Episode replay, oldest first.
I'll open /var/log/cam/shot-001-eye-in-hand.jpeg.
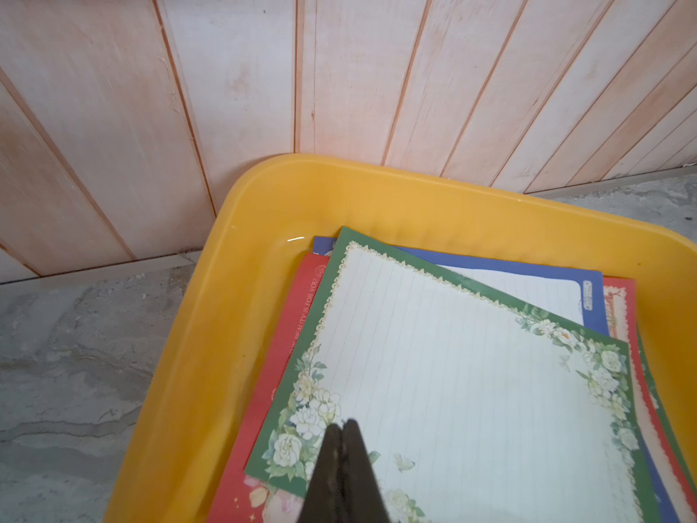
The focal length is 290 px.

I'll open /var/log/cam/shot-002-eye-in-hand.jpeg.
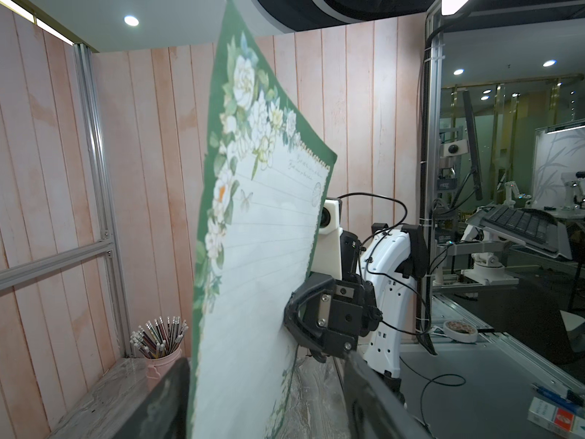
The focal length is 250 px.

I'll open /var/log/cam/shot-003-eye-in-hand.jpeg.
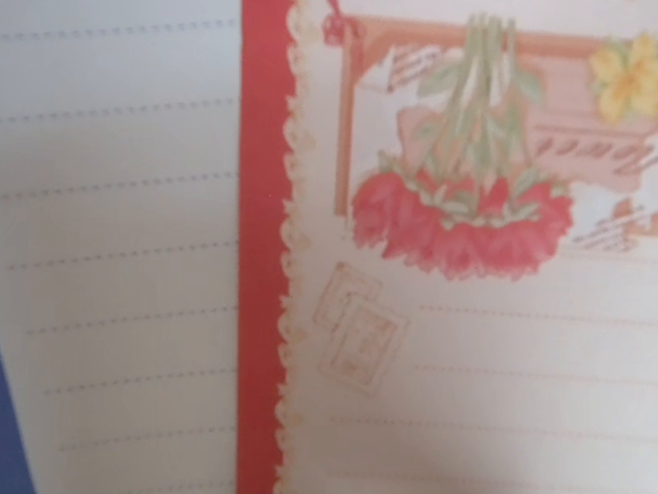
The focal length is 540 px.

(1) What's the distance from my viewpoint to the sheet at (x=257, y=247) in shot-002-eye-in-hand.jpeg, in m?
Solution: 0.128 metres
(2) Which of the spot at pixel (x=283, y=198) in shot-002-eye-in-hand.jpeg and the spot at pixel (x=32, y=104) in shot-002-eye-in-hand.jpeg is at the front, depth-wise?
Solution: The spot at pixel (x=283, y=198) in shot-002-eye-in-hand.jpeg
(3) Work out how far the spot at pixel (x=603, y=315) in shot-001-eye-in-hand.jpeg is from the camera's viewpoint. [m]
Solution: 0.242 metres
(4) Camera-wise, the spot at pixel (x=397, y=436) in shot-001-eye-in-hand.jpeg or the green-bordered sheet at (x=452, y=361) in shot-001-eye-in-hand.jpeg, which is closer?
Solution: The spot at pixel (x=397, y=436) in shot-001-eye-in-hand.jpeg
